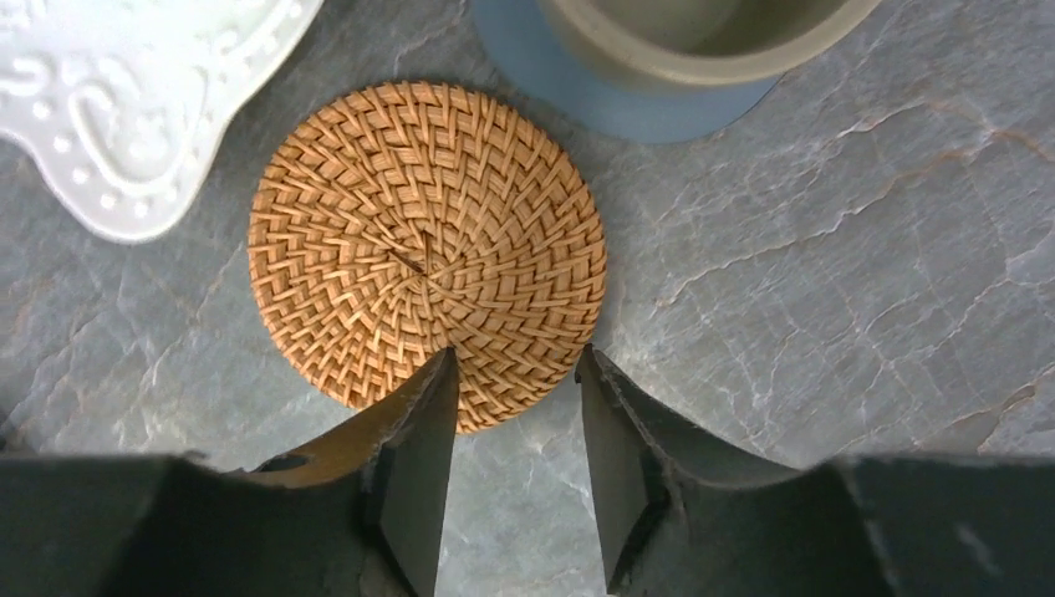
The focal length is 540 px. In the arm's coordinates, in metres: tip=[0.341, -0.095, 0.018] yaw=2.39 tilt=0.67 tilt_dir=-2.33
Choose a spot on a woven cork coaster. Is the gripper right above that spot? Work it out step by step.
Woven cork coaster: pixel (427, 253)
Spot straight below the gripper: (519, 358)
Gap right in the image: about -0.024 m
Gap up in the image: about 0.029 m
Image right, in the arm's axes = (cos(yaw), sin(yaw)) = (cos(2.39), sin(2.39)) = (-0.731, 0.683)
Image up, in the arm's axes = (-sin(yaw), cos(yaw)) = (-0.683, -0.731)
Move = gap right * image right + gap up * image up = -0.024 * (-0.731, 0.683) + 0.029 * (-0.683, -0.731) = (-0.002, -0.038) m
Goal = tip + move = (0.341, -0.095) + (-0.002, -0.038) = (0.339, -0.133) m
Length of the move = sqrt((-0.002)^2 + (-0.038)^2) = 0.038 m
Lined up (within 0.02 m)? 0.038 >= 0.02, so no
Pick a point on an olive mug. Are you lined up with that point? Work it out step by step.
Olive mug: pixel (697, 31)
Spot straight below the gripper: (519, 358)
Gap right in the image: about 0.045 m
Gap up in the image: about 0.086 m
Image right, in the arm's axes = (cos(yaw), sin(yaw)) = (cos(2.39), sin(2.39)) = (-0.731, 0.683)
Image up, in the arm's axes = (-sin(yaw), cos(yaw)) = (-0.683, -0.731)
Move = gap right * image right + gap up * image up = 0.045 * (-0.731, 0.683) + 0.086 * (-0.683, -0.731) = (-0.092, -0.032) m
Goal = tip + move = (0.341, -0.095) + (-0.092, -0.032) = (0.249, -0.127) m
Length of the move = sqrt((-0.092)^2 + (-0.032)^2) = 0.097 m
Lined up (within 0.02 m)? 0.097 >= 0.02, so no
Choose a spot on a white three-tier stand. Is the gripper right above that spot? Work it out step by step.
White three-tier stand: pixel (112, 112)
Spot straight below the gripper: (519, 358)
Gap right in the image: about -0.100 m
Gap up in the image: about 0.066 m
Image right, in the arm's axes = (cos(yaw), sin(yaw)) = (cos(2.39), sin(2.39)) = (-0.731, 0.683)
Image up, in the arm's axes = (-sin(yaw), cos(yaw)) = (-0.683, -0.731)
Move = gap right * image right + gap up * image up = -0.100 * (-0.731, 0.683) + 0.066 * (-0.683, -0.731) = (0.028, -0.117) m
Goal = tip + move = (0.341, -0.095) + (0.028, -0.117) = (0.369, -0.212) m
Length of the move = sqrt(0.028^2 + (-0.117)^2) = 0.120 m
Lined up (within 0.02 m)? 0.120 >= 0.02, so no
